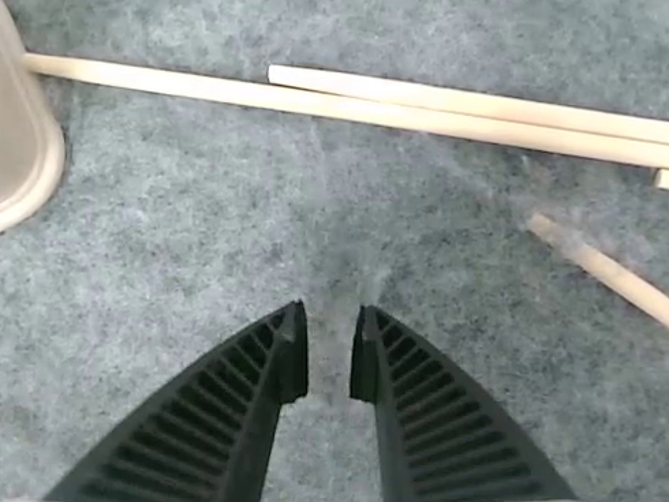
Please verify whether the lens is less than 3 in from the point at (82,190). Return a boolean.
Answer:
False
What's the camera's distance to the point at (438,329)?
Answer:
5.7 in.
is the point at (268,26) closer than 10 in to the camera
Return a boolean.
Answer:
True
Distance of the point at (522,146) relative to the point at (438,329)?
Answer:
1.9 in.
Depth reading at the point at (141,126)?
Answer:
6.3 in.
